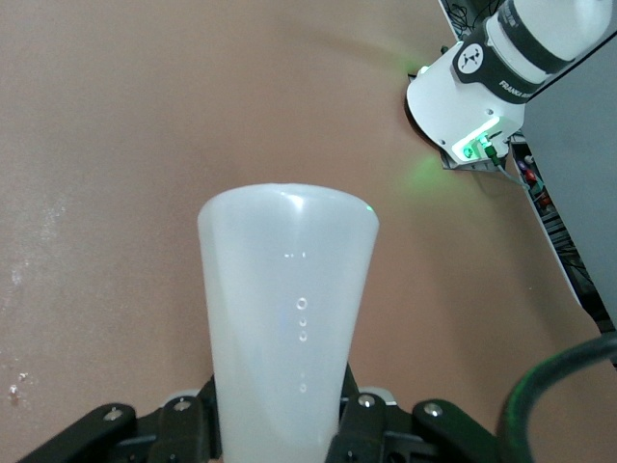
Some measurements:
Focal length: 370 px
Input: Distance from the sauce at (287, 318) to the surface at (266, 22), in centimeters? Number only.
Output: 50.0
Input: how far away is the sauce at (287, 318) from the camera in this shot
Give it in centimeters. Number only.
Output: 13.2
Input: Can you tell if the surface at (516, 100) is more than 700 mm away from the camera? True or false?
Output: False.
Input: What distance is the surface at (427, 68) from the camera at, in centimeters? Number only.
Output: 60.1
